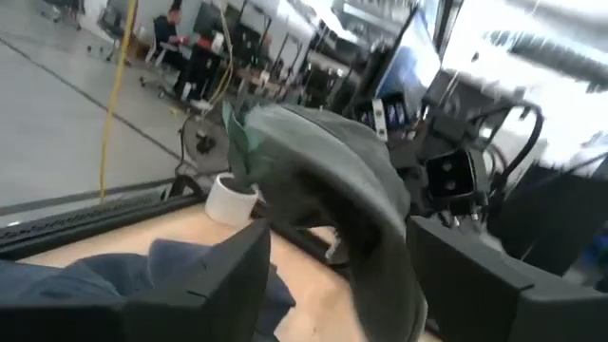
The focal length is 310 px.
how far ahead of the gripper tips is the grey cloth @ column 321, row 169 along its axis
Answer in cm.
2.7 cm
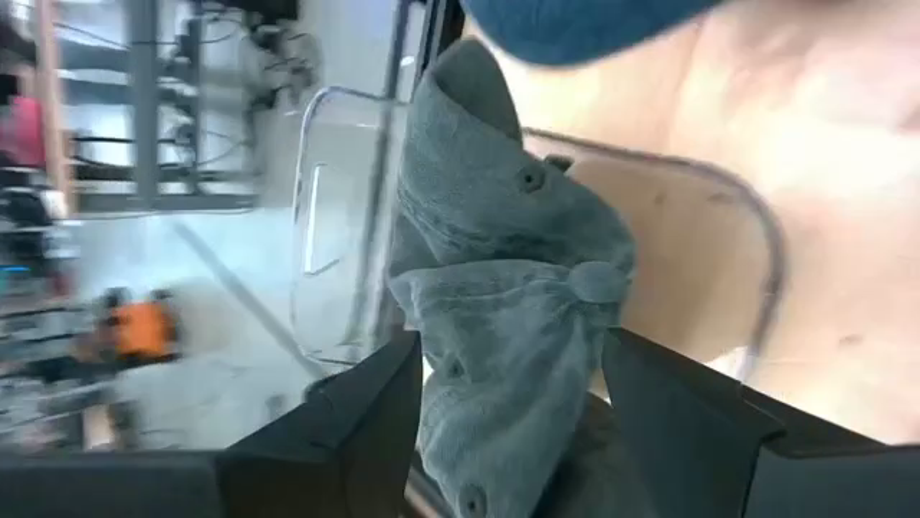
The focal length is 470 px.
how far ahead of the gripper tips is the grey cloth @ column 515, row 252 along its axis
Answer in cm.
5.0 cm
